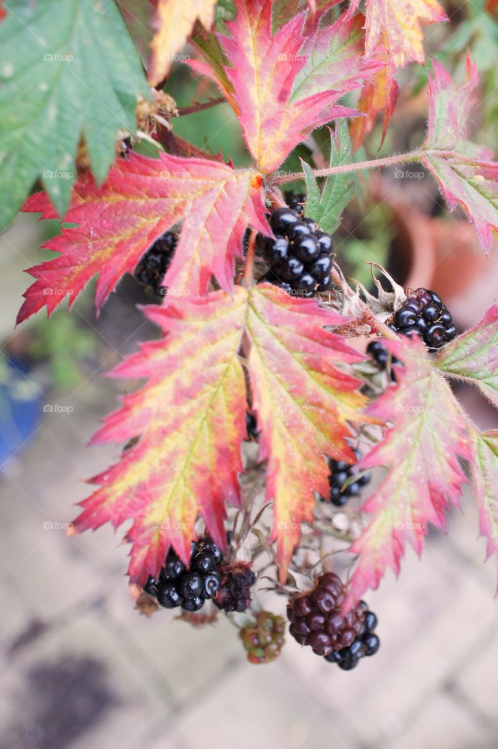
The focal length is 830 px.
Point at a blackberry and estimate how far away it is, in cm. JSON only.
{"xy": [296, 251], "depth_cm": 18.8}
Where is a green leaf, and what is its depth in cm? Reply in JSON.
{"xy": [333, 184], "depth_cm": 22.7}
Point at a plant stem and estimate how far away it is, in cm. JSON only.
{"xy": [352, 167], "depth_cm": 20.6}
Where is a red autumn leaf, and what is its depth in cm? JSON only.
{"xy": [216, 421], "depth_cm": 18.6}
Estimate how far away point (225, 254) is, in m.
0.19
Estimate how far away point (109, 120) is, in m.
0.17
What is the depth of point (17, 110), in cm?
17.0
